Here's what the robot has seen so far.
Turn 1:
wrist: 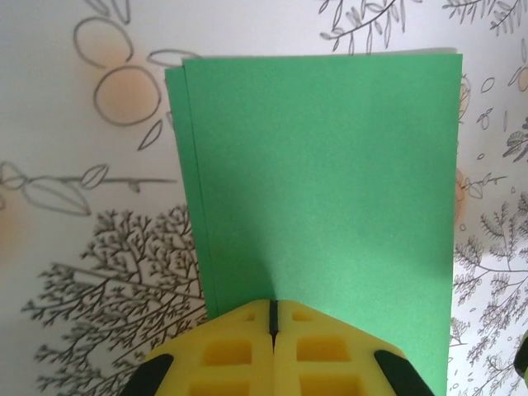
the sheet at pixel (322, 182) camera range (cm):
9.2
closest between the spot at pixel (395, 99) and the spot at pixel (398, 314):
spot at pixel (395, 99)
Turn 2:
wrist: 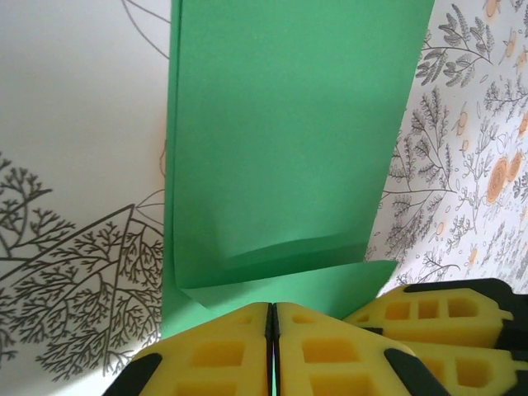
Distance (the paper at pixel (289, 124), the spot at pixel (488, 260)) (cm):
30.9
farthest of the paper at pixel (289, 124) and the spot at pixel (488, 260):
spot at pixel (488, 260)
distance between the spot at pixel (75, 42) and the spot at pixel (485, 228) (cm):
31.4
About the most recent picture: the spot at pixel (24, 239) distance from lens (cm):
6.7
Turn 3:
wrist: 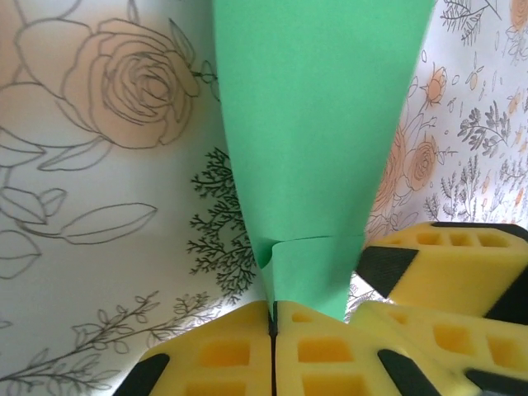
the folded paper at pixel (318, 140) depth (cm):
10.5
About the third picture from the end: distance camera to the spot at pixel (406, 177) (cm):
10.7
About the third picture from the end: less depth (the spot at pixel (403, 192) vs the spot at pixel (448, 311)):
spot at pixel (403, 192)
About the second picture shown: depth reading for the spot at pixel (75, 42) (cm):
6.3
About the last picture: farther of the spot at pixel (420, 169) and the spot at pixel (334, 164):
spot at pixel (420, 169)
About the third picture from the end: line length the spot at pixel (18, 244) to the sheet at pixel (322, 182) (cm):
7.2
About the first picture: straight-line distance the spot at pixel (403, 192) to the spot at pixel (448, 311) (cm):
7.1
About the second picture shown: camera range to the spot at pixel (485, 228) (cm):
27.4
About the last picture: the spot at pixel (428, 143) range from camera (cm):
16.7
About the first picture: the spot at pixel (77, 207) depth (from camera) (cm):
6.5
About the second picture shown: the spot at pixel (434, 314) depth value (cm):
12.9
